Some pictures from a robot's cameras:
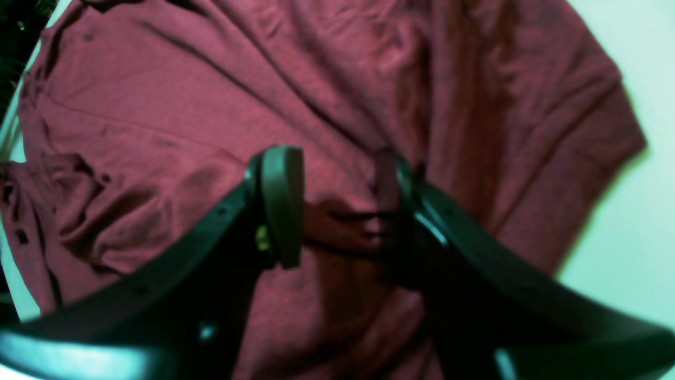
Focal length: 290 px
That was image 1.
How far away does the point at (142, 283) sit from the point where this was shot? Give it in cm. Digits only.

5.7

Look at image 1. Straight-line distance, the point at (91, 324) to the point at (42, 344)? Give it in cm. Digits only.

0.6

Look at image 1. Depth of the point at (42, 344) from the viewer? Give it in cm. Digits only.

4.1

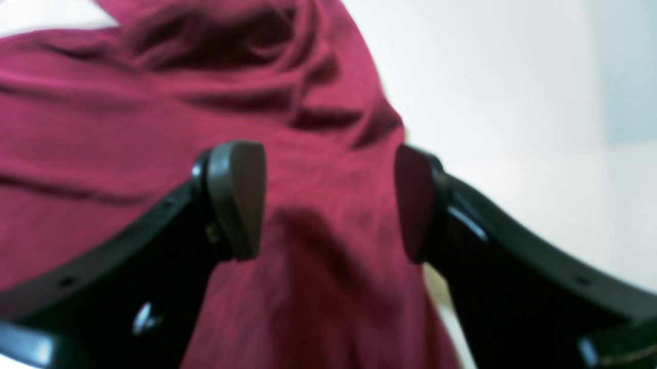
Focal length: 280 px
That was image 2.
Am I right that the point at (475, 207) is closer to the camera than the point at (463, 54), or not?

Yes.

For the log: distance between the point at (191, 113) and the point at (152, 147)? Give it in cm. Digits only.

2.9

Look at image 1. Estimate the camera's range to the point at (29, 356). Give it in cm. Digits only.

4.0

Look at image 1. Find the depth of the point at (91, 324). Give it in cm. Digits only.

4.5

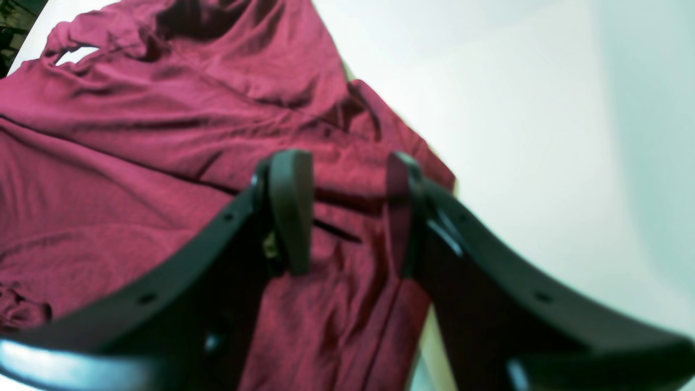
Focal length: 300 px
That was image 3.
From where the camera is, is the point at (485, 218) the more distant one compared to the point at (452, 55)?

No.

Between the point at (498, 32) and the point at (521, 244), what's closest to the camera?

point at (521, 244)

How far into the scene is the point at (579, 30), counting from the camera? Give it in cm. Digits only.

15.4

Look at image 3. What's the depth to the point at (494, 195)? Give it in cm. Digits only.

13.8

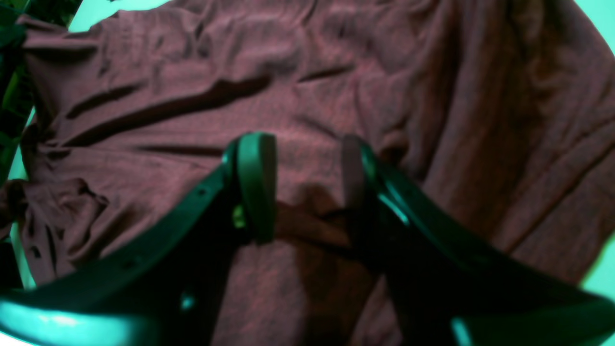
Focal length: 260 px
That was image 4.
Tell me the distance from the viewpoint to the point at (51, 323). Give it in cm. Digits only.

4.0

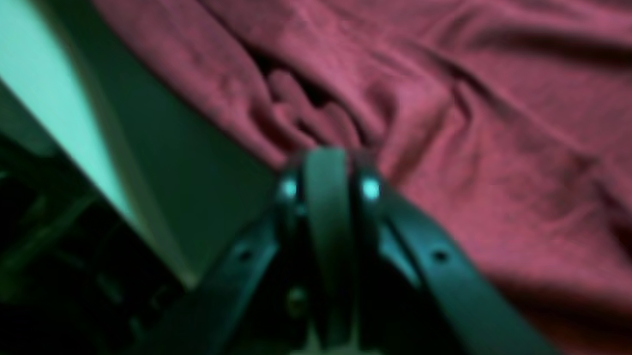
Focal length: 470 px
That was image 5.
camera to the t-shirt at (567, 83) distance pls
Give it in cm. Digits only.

22.4

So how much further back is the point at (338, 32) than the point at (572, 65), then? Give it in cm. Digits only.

3.5

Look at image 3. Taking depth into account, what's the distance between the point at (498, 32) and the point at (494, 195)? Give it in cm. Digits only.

10.1

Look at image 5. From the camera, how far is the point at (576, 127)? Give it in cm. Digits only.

21.4

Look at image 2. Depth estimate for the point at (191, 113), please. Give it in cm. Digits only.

15.8

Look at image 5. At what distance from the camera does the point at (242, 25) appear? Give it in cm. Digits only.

25.7

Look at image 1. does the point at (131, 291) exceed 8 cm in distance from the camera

No.

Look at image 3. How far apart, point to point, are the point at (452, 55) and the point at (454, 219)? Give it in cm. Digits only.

13.6

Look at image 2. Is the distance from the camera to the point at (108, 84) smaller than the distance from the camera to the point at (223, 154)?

No.

